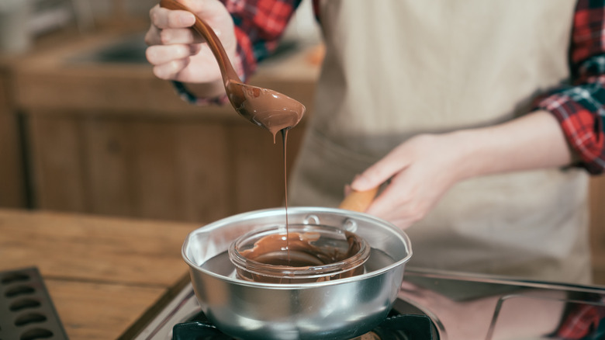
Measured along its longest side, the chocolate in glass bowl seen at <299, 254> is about 103 millimeters.
